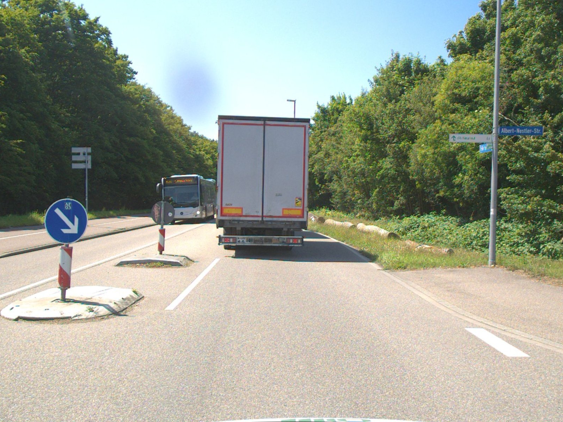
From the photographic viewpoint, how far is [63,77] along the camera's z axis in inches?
1903

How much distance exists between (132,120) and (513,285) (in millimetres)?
49403

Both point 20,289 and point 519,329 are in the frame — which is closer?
point 519,329

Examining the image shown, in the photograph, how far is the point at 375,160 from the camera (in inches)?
1742

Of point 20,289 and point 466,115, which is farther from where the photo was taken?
point 466,115

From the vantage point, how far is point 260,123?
15.3m

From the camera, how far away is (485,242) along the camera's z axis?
19.8m

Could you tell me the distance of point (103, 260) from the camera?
14.7 metres

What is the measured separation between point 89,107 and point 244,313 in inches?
2004

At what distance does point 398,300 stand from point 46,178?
40.8m

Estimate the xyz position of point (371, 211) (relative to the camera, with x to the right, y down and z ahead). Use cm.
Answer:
(696, 4, 4369)

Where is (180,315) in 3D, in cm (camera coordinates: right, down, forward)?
(-138, 136, 778)

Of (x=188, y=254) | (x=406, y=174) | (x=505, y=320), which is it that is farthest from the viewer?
(x=406, y=174)

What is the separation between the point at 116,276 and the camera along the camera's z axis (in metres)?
11.7

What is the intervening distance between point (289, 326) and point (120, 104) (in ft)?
162

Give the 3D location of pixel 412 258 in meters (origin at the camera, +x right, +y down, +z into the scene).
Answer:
(3.27, 1.12, 14.07)

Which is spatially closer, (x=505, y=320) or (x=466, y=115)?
(x=505, y=320)

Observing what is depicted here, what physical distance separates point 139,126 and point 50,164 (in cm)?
1369

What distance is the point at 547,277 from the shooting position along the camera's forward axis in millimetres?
10935

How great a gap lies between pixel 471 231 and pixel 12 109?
40.9 meters

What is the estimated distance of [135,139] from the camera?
5583 centimetres

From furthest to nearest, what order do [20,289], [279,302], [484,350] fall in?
1. [20,289]
2. [279,302]
3. [484,350]

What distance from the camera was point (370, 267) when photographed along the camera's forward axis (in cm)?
1401
